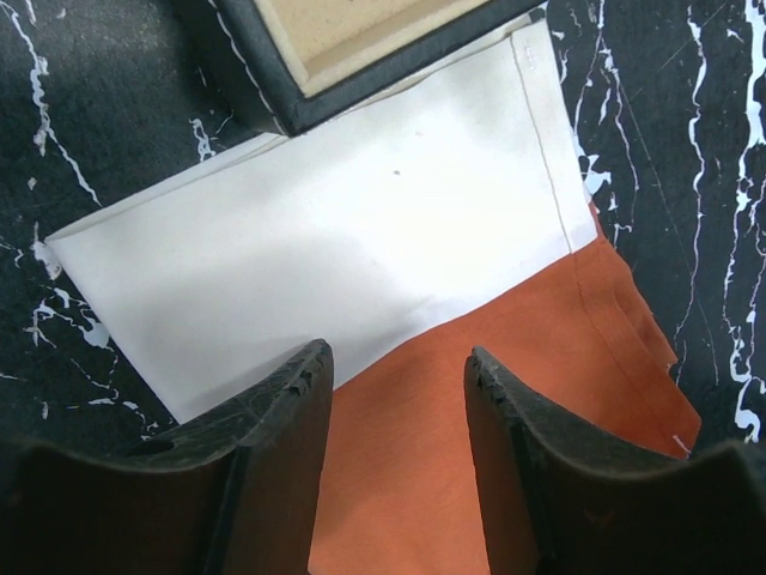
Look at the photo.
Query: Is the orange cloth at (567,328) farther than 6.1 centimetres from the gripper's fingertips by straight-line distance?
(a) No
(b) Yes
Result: (b) Yes
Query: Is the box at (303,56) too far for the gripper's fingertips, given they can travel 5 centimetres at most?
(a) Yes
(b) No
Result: (a) Yes
